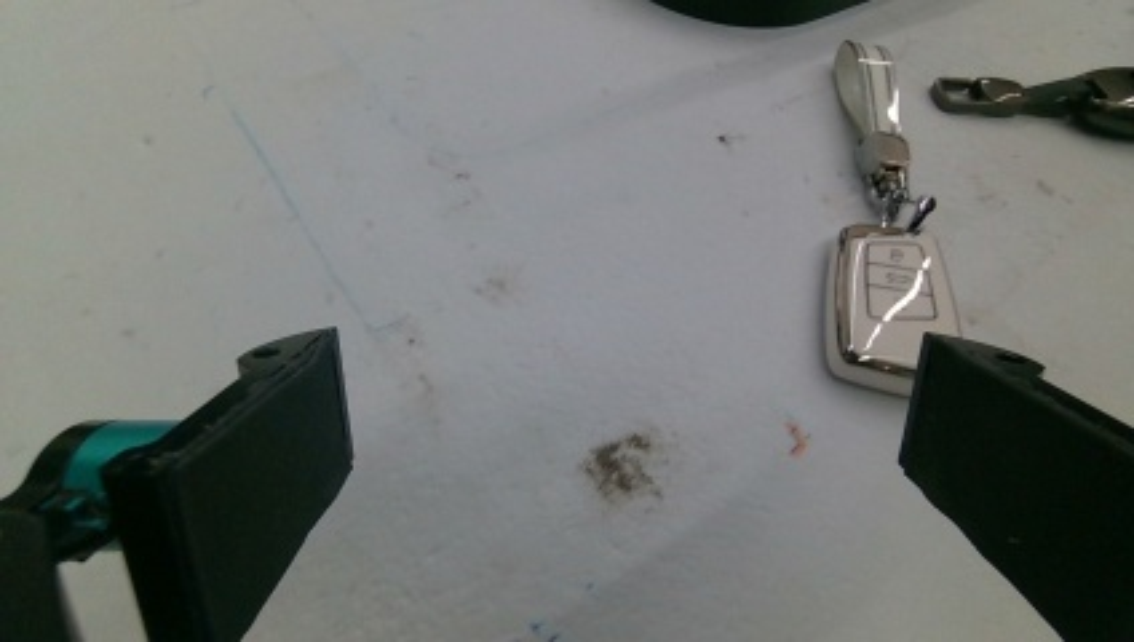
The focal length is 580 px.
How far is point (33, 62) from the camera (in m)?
0.240
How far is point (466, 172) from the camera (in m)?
0.228
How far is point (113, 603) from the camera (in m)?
0.126
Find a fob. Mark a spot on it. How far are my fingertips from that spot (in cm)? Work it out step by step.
Where the fingertips would meet: pixel (616, 359), depth: about 11.4 cm
Fob: pixel (891, 303), depth: about 19.1 cm
Ahead = object depth - fingertip depth = 19.1 - 11.4 = 7.7 cm
Right of the fingertips: about 9.7 cm
Down from the fingertips: about -1.3 cm
Straight-line distance = sqrt(ahead^2 + right^2 + down^2) = sqrt(7.7^2 + 9.7^2 + (-1.3)^2) = 12.5 cm
